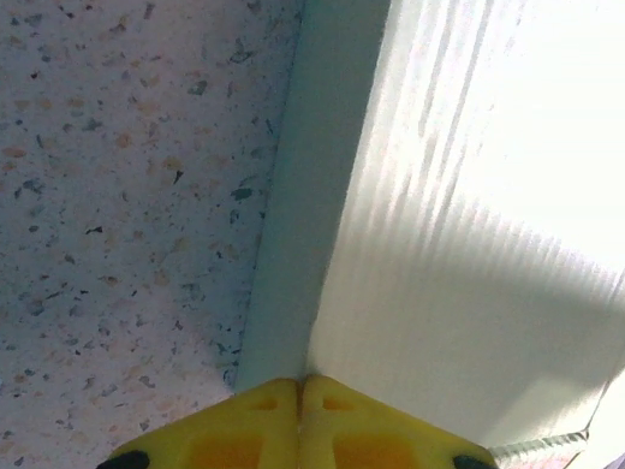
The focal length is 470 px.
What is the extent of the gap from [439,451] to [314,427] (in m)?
0.018

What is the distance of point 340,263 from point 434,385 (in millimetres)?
43

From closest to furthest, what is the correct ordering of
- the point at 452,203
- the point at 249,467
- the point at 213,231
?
the point at 249,467, the point at 452,203, the point at 213,231

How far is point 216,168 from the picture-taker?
0.109m

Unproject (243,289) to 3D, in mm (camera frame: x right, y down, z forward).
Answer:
(-18, 14, 122)

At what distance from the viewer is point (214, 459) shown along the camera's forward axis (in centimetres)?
7.0

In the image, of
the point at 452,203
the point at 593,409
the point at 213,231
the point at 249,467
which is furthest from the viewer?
the point at 593,409

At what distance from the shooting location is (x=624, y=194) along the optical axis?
115 millimetres

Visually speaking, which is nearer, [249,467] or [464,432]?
[249,467]

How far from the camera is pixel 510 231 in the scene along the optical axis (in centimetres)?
10.2

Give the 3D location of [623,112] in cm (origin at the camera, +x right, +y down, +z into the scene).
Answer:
(6.9, -2.7, 10.6)

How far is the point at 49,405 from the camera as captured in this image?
0.109 metres

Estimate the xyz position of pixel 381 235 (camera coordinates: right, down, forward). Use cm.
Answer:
(1.2, 0.0, 8.6)

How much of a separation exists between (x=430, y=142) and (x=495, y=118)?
16mm

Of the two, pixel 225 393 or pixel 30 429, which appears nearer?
pixel 30 429

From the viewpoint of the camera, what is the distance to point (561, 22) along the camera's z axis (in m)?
0.091

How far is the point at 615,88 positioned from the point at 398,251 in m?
0.062

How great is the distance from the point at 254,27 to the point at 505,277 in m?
0.078

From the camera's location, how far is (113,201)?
10.1 cm

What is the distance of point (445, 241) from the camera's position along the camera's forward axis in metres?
0.094

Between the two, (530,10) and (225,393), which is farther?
(225,393)

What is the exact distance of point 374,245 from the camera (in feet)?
0.281
